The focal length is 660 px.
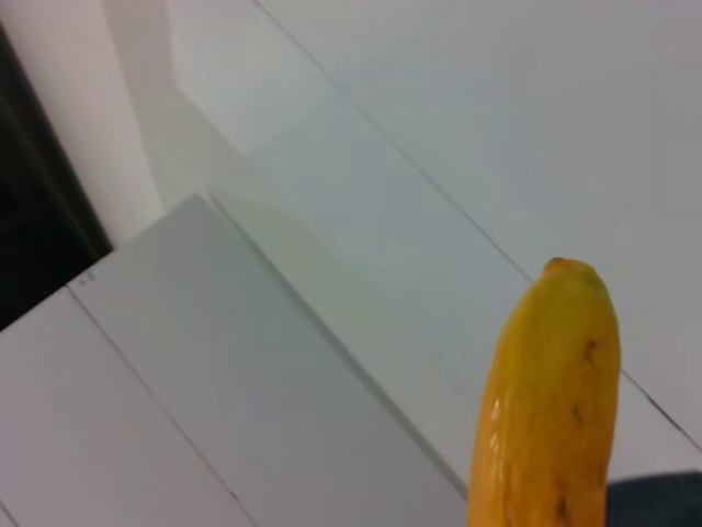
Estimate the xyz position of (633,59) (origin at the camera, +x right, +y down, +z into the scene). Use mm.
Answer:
(176, -132, 430)

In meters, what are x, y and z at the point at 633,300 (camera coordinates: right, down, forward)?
(0.242, 0.030, 0.589)

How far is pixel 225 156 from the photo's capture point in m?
1.13

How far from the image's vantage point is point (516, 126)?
0.56m

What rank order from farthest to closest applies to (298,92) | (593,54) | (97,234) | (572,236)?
(97,234) > (298,92) > (572,236) > (593,54)

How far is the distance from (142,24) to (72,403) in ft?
2.35

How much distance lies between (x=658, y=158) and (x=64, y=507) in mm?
1188

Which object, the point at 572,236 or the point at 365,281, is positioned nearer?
the point at 572,236

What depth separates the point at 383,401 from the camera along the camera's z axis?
1320mm

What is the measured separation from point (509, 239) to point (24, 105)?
6.035ft

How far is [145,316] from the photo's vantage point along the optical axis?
4.418ft

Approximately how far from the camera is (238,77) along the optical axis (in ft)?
2.97

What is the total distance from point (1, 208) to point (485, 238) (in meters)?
2.85

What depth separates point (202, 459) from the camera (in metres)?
1.27

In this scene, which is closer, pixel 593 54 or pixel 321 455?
pixel 593 54

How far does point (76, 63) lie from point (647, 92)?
1346mm

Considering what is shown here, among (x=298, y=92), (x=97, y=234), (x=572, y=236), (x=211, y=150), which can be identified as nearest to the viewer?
(x=572, y=236)

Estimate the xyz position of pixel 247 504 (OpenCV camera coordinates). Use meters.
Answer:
(-0.209, 0.448, 1.258)

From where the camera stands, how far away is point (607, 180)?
20.40 inches

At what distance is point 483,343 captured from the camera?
2.854ft

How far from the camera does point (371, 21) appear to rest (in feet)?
2.01

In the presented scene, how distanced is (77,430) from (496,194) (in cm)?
99.2

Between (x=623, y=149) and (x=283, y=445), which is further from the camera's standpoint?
(x=283, y=445)
